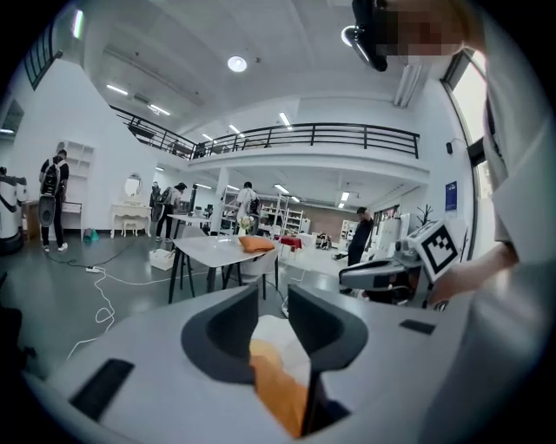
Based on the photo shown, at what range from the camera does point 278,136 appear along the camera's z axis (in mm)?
3461

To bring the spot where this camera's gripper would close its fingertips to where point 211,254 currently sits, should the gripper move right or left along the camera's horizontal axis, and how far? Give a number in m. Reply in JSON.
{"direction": "left", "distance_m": 0.503}

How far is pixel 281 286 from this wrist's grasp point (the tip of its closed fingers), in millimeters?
2053

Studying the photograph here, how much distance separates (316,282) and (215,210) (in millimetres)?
3515

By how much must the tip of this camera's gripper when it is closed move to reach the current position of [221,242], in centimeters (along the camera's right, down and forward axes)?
(-58.3, 16.7, 119.1)

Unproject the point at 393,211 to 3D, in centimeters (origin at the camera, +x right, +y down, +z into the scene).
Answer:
(441.1, -39.1, 401.6)

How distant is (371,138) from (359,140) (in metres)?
0.312

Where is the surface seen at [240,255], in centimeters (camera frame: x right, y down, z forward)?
(-29.9, 27.8, 102.6)

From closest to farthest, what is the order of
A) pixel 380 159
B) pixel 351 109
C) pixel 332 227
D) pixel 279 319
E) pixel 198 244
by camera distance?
pixel 279 319
pixel 198 244
pixel 380 159
pixel 351 109
pixel 332 227

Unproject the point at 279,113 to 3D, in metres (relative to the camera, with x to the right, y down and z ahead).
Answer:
(0.102, -4.768, 4.783)

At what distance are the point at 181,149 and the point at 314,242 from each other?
7996 mm

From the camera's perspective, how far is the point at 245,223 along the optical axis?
126.5 centimetres

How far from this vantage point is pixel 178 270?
169.4cm

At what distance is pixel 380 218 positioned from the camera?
5.241 metres

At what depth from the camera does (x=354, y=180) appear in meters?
3.684

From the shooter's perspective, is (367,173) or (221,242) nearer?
(221,242)

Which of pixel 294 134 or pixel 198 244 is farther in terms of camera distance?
pixel 294 134

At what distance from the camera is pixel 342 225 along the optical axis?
6702 mm

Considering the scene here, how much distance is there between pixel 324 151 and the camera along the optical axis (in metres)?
2.645

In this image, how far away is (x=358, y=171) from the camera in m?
2.510

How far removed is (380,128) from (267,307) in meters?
4.358

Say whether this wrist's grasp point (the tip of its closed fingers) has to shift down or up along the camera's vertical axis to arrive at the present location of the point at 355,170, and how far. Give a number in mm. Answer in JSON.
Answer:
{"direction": "up", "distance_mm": 1169}

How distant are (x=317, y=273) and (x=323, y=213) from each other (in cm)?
494.9

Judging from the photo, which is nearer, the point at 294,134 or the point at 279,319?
the point at 279,319

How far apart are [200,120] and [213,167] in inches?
138.49

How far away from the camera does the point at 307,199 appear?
276.42 inches

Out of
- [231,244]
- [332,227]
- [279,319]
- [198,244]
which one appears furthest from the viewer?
[332,227]
